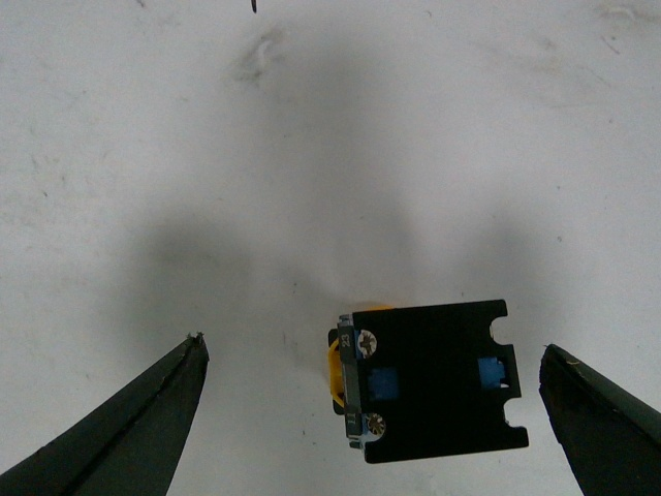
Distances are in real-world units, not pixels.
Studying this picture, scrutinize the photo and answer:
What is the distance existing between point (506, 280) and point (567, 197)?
0.047 meters

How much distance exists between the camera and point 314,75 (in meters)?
0.181

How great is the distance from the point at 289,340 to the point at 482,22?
17.0cm

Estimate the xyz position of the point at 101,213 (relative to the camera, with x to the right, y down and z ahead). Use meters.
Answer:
(-0.092, -0.016, 0.164)

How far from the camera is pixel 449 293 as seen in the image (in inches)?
6.42

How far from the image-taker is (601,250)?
6.70 inches

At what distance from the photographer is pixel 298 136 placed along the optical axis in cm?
17.4

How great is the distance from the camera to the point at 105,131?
0.561 ft

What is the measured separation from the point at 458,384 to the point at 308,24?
0.560ft

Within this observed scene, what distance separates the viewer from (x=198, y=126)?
0.173 metres

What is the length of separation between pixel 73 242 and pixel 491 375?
157mm

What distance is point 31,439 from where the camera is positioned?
0.145 metres

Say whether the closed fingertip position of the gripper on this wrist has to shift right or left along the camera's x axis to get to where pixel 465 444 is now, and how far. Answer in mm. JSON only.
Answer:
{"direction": "right", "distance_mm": 18}

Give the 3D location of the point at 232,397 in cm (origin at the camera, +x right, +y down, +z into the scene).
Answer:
(-3.6, 5.3, 15.1)

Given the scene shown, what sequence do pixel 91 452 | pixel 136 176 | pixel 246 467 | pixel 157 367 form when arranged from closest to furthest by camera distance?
pixel 91 452
pixel 157 367
pixel 246 467
pixel 136 176

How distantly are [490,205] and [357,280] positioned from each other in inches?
2.55

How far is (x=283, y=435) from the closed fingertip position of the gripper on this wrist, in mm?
70

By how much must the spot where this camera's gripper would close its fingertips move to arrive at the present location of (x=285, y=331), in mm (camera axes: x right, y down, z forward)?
(-26, 8, 55)

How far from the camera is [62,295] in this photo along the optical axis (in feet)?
0.514

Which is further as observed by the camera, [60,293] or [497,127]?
[497,127]

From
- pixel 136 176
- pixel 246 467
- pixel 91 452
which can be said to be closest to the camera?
pixel 91 452

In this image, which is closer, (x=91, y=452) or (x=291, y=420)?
(x=91, y=452)

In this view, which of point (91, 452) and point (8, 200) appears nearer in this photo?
point (91, 452)

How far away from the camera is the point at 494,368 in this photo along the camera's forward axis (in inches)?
3.38

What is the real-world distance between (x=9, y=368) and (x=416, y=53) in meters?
0.209

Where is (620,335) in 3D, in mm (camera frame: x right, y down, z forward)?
(116, 33, 163)

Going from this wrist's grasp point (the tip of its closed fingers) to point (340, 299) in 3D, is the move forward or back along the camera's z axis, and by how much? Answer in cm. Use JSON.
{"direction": "forward", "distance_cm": 5.9}
